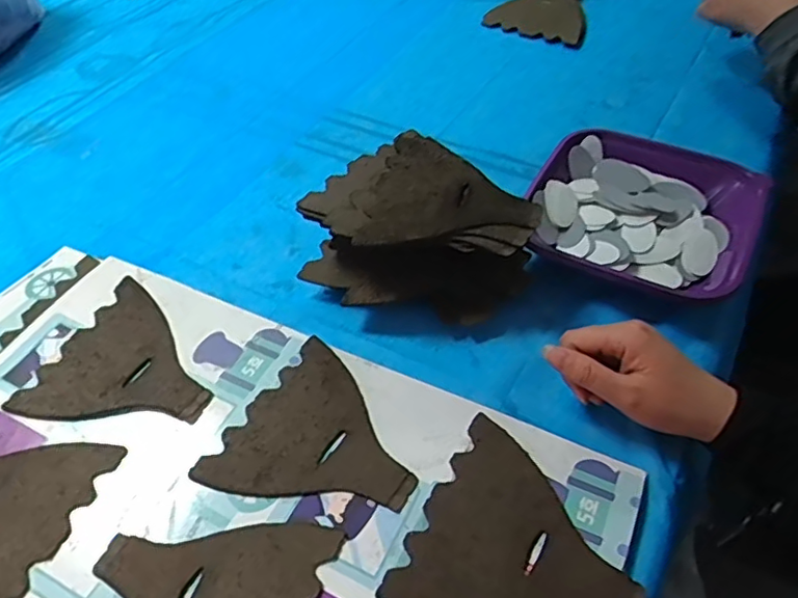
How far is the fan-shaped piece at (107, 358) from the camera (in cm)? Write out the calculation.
Edges: (136, 280), (9, 412)
True size ≈ 13.9 cm
Apparent size = √((136 − 9)² + (412 − 280)²) = 183 px
Focal length ≈ 620 px
Depth = focal length × true size ÷ apparent size = 620 × 13.9 ÷ 183 = 47.1 cm
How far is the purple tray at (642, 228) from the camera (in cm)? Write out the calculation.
Edges: (529, 188), (754, 252)
True size ≈ 21.0 cm
Apparent size = √((754 − 529)² + (252 − 188)²) = 234 px
Depth = focal length × true size ÷ apparent size = 620 × 21.0 ÷ 234 = 55.6 cm
